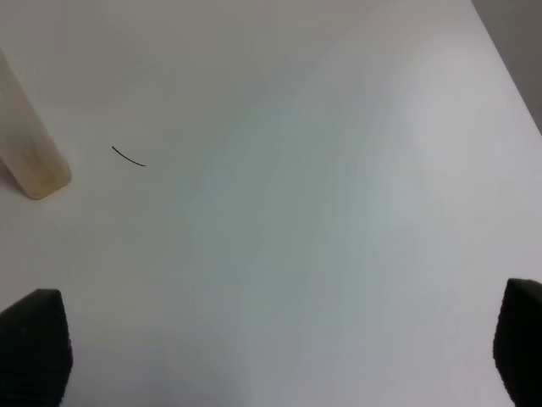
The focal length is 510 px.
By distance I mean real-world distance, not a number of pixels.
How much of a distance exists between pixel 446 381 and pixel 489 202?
165 millimetres

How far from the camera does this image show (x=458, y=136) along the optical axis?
0.480 meters

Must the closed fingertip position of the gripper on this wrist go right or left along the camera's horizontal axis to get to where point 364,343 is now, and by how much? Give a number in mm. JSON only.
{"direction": "right", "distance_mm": 62}

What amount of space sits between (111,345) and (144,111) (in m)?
0.230

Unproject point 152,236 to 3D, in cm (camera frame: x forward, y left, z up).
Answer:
(40.6, 9.3, -2.3)

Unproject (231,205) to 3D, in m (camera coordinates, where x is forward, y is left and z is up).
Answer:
(0.425, 0.031, 0.001)

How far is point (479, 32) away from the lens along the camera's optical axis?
580 millimetres

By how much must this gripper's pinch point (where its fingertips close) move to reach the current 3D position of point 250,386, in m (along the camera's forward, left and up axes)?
(0.217, 0.017, -0.087)

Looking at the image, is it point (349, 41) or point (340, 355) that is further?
point (349, 41)

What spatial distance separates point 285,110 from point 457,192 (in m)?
0.176

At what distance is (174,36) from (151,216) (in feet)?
0.799

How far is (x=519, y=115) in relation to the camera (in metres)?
0.501

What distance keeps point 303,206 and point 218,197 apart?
0.073 metres

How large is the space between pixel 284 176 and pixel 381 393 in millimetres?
194

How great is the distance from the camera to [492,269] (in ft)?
1.302

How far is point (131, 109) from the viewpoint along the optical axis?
489mm

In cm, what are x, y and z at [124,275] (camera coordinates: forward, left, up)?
(38.4, 10.9, -5.2)

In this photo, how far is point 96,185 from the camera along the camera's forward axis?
0.435m

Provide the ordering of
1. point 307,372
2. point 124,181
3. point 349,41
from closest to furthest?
point 307,372, point 124,181, point 349,41

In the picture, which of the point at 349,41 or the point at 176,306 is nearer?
the point at 176,306

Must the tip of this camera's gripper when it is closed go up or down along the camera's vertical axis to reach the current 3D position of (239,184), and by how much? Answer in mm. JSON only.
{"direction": "up", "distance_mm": 50}

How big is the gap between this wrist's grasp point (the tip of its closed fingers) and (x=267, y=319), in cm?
25.1

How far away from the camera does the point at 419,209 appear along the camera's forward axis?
0.428 metres

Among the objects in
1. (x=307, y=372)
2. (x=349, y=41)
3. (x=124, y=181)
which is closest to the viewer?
(x=307, y=372)

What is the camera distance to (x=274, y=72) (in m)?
0.532

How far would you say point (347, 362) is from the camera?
0.349 meters

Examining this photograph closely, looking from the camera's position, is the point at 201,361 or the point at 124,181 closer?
the point at 201,361
